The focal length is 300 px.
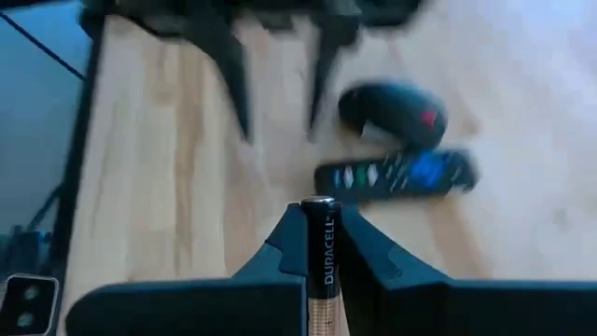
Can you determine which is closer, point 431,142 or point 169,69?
point 431,142

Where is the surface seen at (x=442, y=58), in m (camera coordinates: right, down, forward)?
(0.167, -0.127, 0.349)

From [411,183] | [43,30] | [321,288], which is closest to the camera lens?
[321,288]

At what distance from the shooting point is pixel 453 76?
336 mm

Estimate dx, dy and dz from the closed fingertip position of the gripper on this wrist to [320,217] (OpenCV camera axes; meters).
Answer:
(-0.004, -0.004, -0.018)

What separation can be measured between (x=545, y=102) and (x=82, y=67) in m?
0.55

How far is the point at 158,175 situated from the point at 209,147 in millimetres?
58

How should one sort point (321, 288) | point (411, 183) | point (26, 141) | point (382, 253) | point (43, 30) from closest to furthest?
point (382, 253) < point (321, 288) < point (411, 183) < point (26, 141) < point (43, 30)

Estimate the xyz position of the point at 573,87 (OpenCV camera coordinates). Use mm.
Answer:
(294, -86, 320)

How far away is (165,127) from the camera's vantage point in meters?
0.33

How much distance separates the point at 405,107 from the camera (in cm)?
28.2

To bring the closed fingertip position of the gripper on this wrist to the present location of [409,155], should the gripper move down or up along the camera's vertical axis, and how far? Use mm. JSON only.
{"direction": "up", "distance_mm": 30}

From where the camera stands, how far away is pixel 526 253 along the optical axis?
0.825 ft

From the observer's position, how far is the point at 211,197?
0.29 m

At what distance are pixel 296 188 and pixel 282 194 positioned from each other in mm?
15

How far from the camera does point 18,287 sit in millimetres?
234

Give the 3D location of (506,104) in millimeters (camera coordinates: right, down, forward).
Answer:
(220, -67, 316)

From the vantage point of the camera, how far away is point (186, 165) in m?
0.31

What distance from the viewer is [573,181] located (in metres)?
0.28

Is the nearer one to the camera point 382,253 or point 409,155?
point 382,253

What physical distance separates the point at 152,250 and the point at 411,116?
26.6 cm

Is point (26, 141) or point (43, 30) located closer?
point (26, 141)

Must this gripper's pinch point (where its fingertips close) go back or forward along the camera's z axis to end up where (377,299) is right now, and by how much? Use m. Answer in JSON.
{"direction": "back", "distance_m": 0.045}

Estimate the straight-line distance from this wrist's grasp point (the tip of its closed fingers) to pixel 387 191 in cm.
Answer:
17.0

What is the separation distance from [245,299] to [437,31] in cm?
42.0

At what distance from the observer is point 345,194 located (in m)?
0.26

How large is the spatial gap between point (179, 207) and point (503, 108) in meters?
0.34
